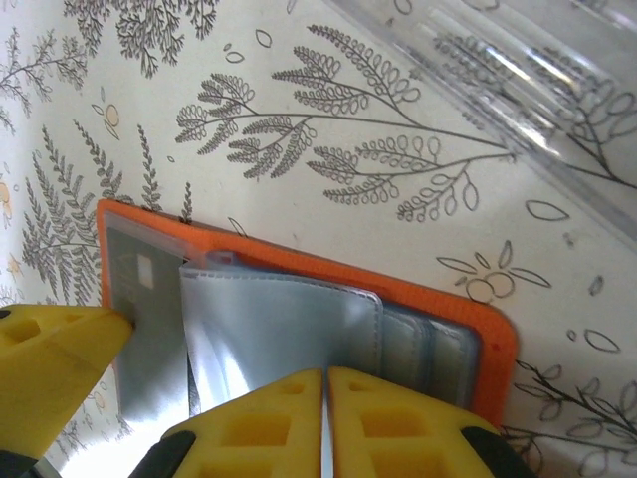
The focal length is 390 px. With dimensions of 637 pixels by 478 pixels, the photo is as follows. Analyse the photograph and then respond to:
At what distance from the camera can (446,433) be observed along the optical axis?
62mm

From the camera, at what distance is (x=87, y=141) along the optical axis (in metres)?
0.146

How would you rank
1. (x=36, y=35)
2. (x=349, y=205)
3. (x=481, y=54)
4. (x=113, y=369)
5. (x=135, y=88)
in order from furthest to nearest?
(x=113, y=369)
(x=36, y=35)
(x=135, y=88)
(x=349, y=205)
(x=481, y=54)

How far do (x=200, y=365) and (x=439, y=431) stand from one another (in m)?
0.081

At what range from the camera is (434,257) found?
7.8cm

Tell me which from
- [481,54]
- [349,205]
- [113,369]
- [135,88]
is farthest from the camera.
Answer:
[113,369]

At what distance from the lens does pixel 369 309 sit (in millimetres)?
84

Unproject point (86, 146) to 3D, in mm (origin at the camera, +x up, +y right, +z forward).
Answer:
(35, -90, 147)

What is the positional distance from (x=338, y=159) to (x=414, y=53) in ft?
0.085

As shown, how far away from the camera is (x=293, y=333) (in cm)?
9.6

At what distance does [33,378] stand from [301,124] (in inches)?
4.83

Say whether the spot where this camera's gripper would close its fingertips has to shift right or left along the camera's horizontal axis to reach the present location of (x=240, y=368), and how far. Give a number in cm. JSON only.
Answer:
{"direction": "left", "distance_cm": 2.4}

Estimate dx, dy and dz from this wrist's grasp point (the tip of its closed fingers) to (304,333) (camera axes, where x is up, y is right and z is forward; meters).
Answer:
(0.013, -0.005, 0.001)

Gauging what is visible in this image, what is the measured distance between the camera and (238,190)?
0.105 metres

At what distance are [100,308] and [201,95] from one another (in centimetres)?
9.0

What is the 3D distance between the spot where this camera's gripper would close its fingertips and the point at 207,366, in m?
0.044

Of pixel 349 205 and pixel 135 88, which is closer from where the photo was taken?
pixel 349 205

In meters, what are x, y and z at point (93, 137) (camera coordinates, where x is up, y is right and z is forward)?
(0.037, -0.085, 0.143)

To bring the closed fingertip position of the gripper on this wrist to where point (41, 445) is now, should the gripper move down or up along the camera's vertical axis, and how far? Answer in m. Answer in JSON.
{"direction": "down", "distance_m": 0.041}

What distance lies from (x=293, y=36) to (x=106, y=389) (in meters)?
0.185

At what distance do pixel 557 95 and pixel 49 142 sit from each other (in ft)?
0.611

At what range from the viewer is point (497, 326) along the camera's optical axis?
2.87 inches

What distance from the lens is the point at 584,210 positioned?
6.2 centimetres

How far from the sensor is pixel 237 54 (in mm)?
95

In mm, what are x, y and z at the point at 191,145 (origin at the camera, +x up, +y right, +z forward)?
(27, -38, 112)

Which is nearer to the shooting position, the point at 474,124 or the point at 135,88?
the point at 474,124

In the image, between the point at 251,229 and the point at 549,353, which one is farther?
the point at 251,229
